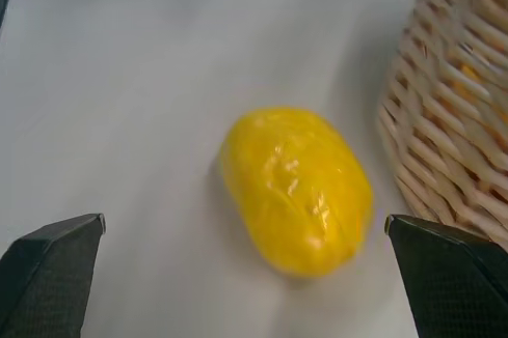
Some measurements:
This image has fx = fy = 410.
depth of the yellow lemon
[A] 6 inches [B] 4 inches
A
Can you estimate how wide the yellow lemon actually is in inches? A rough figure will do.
2 inches
